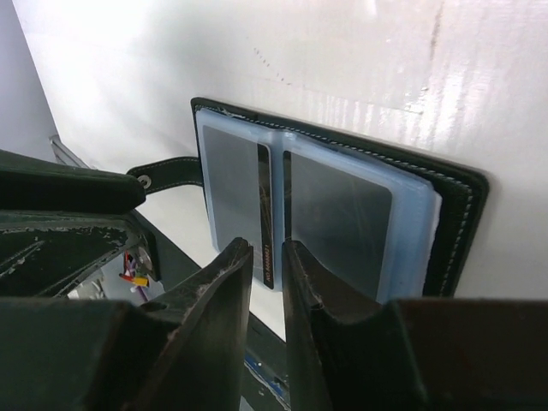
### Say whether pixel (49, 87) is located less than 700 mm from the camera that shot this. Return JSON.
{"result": true}

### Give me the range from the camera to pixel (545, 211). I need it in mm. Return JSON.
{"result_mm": 89}

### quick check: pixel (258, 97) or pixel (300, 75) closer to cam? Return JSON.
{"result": "pixel (300, 75)"}

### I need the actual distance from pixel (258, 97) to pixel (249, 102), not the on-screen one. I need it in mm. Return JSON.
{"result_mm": 7}

